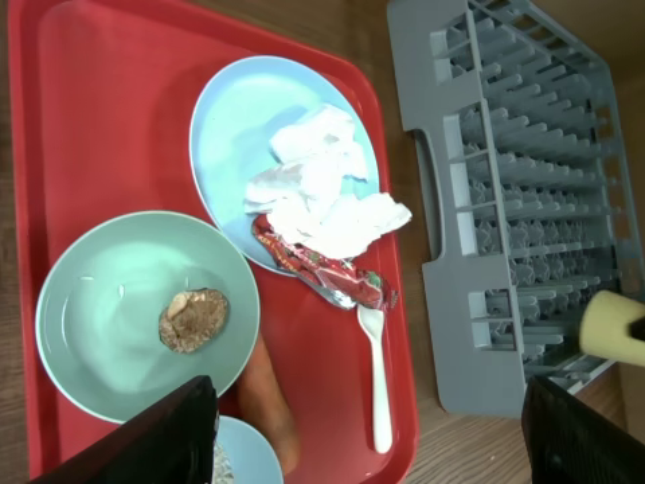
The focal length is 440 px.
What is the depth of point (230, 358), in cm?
28.1
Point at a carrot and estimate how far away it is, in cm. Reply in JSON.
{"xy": [264, 409], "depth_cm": 29.6}
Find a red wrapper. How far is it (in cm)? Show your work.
Position in the image: (329, 273)
Edges: (252, 230), (393, 303)
Apparent size = sqrt((393 - 252)**2 + (303 - 230)**2) = 159 px
Real size ~ 12.4 cm
Distance = focal length * real size / apparent size = 440 * 12.4 / 159 = 34.3 cm
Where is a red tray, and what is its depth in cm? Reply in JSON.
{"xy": [114, 59], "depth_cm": 29.1}
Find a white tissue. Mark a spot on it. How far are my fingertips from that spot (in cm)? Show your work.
Where the fingertips would meet: at (369, 397), depth ~ 9.5 cm
White tissue: at (321, 219), depth ~ 35.3 cm
Ahead = object depth - fingertip depth = 35.3 - 9.5 = 25.8 cm
Right of the fingertips ~ -4.1 cm
Down from the fingertips ~ -5.3 cm
Straight-line distance = sqrt(ahead**2 + right**2 + down**2) = sqrt(25.8**2 + (-4.1)**2 + (-5.3)**2) = 26.7 cm
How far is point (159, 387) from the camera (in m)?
0.274
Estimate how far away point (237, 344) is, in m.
0.285
